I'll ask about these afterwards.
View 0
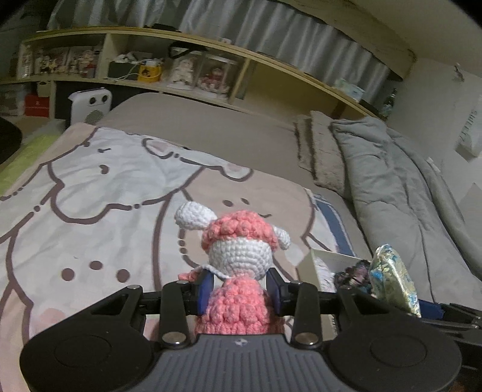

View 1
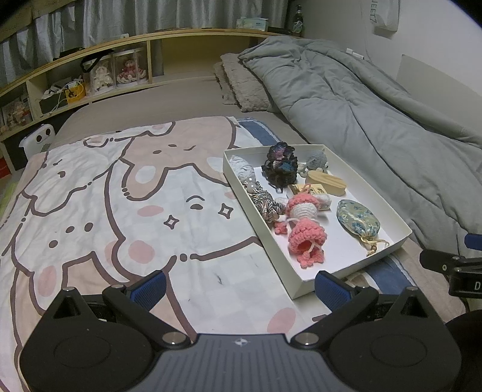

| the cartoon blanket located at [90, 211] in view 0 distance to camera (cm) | 31 |
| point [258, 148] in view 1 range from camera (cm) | 47 |
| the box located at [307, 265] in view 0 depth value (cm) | 37 |
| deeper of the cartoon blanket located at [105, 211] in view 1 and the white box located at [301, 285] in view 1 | cartoon blanket |
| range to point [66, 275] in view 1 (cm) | 27 |
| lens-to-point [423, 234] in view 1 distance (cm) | 36 |
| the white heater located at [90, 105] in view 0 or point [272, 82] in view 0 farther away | point [272, 82] in view 0 |
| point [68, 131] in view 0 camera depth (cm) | 42 |
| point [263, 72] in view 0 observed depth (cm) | 105 |
